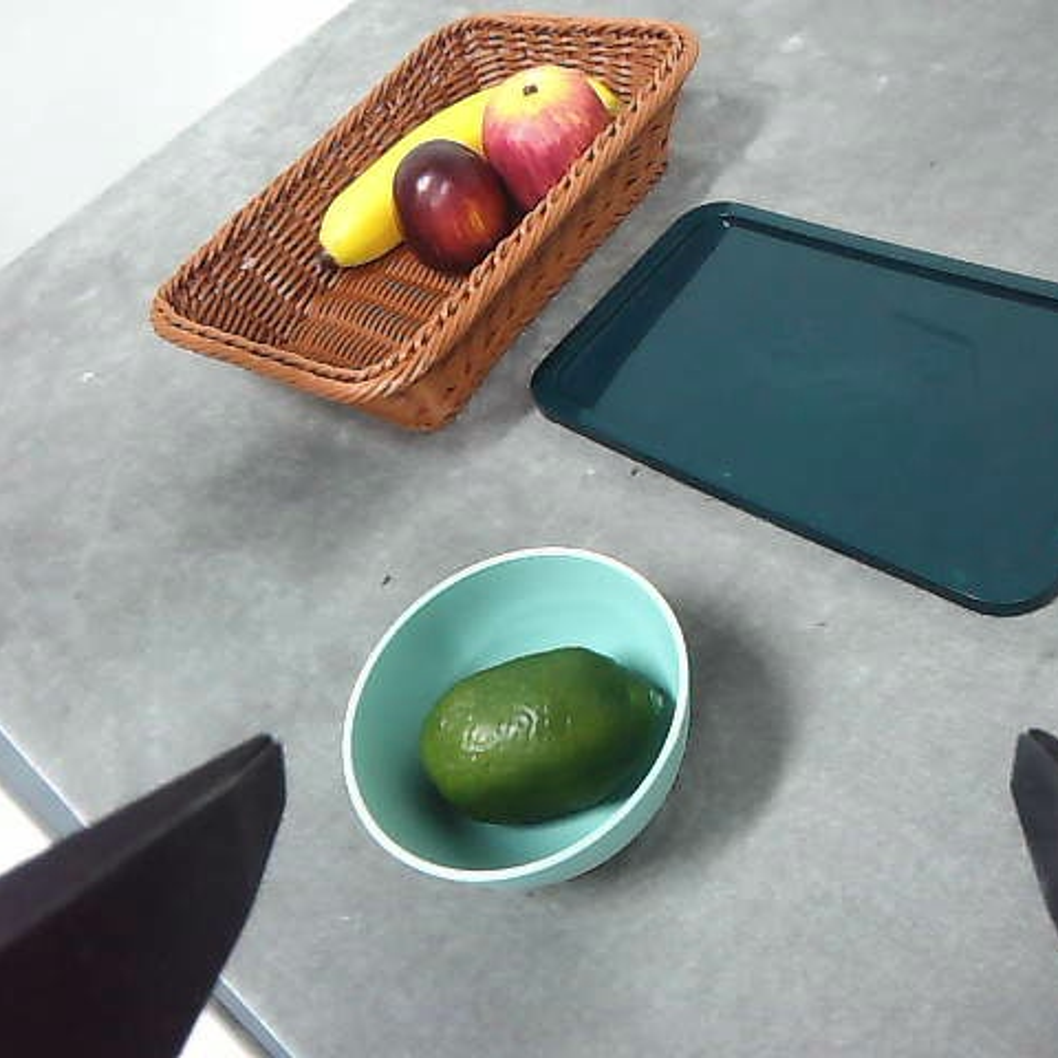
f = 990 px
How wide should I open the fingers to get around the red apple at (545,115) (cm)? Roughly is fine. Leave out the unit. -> 7
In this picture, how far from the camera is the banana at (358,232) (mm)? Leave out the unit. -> 547
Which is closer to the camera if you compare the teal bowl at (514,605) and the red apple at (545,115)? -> teal bowl
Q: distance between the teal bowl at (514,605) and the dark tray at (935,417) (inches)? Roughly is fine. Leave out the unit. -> 8
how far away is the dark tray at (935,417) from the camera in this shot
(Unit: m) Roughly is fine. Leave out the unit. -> 0.42
